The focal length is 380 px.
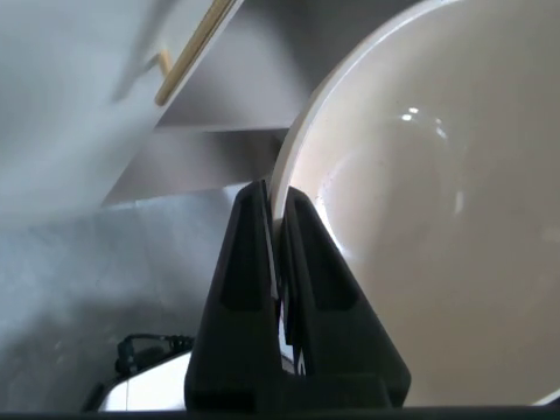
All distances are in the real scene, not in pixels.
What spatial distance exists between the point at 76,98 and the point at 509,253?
31.3 cm

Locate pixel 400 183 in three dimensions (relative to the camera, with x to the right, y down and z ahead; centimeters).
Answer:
(5.1, -1.1, 16.8)

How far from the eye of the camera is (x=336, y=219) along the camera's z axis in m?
0.162

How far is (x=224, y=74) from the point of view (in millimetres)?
571

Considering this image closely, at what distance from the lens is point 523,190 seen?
0.167 meters

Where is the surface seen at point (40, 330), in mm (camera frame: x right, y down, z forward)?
(-458, 231, 676)

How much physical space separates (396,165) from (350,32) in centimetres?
55.5

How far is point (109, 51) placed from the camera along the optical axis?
0.861ft

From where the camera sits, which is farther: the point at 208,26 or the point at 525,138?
the point at 208,26

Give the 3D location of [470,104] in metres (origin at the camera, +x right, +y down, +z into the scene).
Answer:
(0.075, -0.042, 0.157)

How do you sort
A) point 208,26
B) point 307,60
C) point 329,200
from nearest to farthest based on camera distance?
point 329,200 < point 208,26 < point 307,60

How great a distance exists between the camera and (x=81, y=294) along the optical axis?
2.396 ft

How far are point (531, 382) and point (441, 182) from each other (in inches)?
3.24

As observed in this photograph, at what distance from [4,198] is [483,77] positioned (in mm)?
478

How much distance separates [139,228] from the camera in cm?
82.6

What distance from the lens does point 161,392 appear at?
538 mm

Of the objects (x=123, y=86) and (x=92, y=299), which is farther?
(x=92, y=299)

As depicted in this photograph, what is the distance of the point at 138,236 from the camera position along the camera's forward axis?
2.693 feet

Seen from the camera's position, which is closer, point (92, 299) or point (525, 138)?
point (525, 138)

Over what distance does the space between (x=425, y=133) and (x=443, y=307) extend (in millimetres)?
74

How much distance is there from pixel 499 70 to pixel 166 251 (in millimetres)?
799

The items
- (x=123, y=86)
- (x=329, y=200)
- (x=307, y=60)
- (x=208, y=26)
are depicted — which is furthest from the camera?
(x=307, y=60)

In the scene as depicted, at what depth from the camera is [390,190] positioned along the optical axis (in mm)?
168
